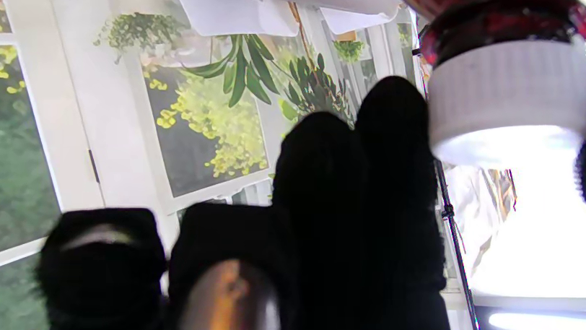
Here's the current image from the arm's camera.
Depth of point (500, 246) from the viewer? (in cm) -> About 259.1cm.
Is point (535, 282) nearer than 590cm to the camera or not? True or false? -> True.
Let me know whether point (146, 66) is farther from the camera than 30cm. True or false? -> True.
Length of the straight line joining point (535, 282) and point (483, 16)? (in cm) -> About 357.0cm.
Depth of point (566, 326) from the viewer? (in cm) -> About 262.0cm.
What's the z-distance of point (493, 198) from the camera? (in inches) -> About 101.8in.
